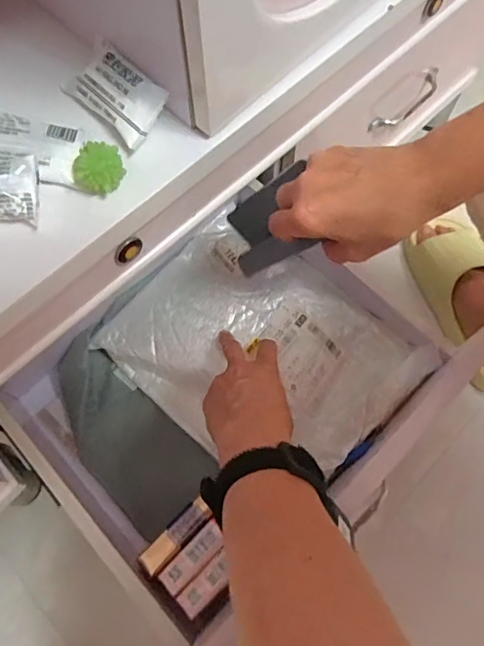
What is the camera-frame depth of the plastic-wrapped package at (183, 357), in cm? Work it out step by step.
Edges: (163, 266), (366, 438)
True span across the line of sight ~ 27.7 cm
Apparent span = sqrt((366 - 163)**2 + (438 - 266)**2) = 266 px
Focal length ~ 500 px
Distance = focal length * true span / apparent span = 500 * 27.7 / 266 = 52.1 cm
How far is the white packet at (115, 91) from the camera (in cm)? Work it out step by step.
Edges: (84, 69), (153, 127)
True span across the line of sight ~ 6.8 cm
Apparent span = sqrt((153 - 84)**2 + (127 - 69)**2) = 90 px
Distance = focal length * true span / apparent span = 500 * 6.8 / 90 = 37.8 cm
